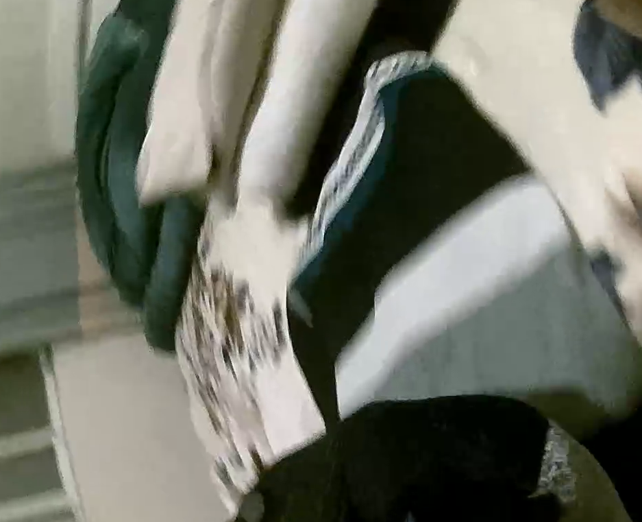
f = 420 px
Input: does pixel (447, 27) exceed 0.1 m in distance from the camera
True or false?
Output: true
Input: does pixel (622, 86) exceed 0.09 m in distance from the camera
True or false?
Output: true
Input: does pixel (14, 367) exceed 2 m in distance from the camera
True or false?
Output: false
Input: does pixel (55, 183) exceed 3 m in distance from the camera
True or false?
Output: false
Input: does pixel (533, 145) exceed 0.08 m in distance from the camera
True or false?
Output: true
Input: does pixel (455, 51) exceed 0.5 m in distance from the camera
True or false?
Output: false
